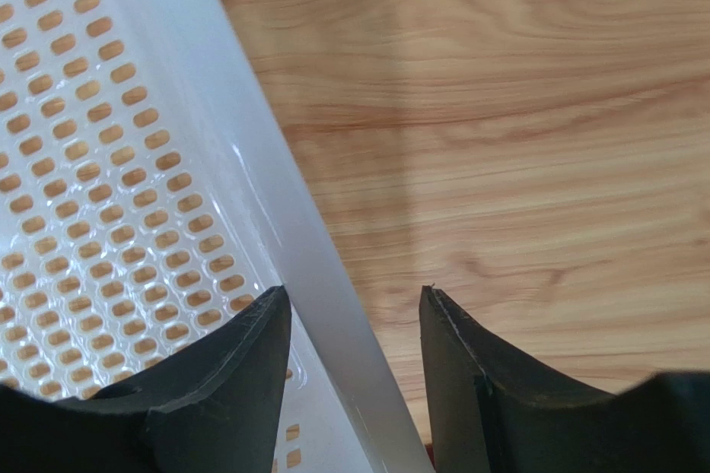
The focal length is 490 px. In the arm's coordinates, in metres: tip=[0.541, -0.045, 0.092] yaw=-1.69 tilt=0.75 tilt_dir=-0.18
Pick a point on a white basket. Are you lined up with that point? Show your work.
White basket: at (95, 211)
Going straight down, the gripper lands at: (346, 259)
Offset right in the image ≈ -0.106 m
Offset up in the image ≈ 0.025 m
Image right, in the arm's axes = (cos(yaw), sin(yaw)) = (cos(-1.69), sin(-1.69)) = (-0.119, -0.993)
Image up, in the arm's axes = (-sin(yaw), cos(yaw)) = (0.993, -0.119)
Move = offset right × image right + offset up × image up = -0.106 × (-0.119, -0.993) + 0.025 × (0.993, -0.119) = (0.037, 0.102) m
New position = tip + move = (0.541, -0.045) + (0.037, 0.102) = (0.578, 0.057) m
Length of the move = √(0.037² + 0.102²) = 0.109 m
Lined up (within 0.02 m)? 0.109 ≥ 0.02, so no
